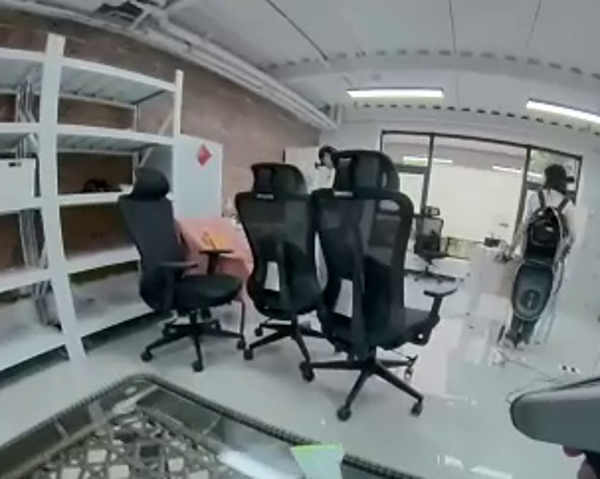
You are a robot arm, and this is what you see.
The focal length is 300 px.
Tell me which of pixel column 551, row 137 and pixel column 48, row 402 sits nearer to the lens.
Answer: pixel column 48, row 402
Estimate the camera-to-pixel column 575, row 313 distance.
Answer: ~11.0 feet
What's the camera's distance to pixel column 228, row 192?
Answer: ~13.1 feet
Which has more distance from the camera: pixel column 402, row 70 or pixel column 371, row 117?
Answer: pixel column 371, row 117
